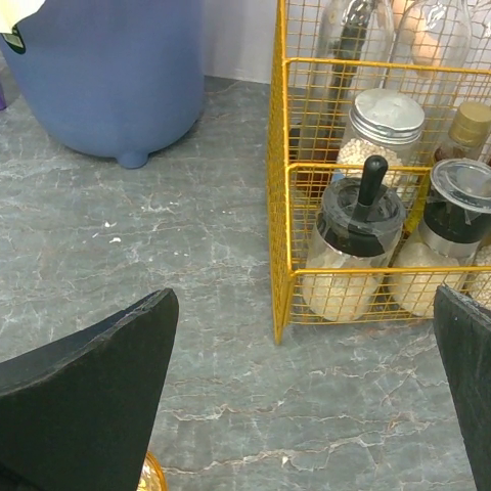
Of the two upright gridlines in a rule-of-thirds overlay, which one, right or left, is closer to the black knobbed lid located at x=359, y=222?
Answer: right
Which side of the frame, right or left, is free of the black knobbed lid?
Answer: left
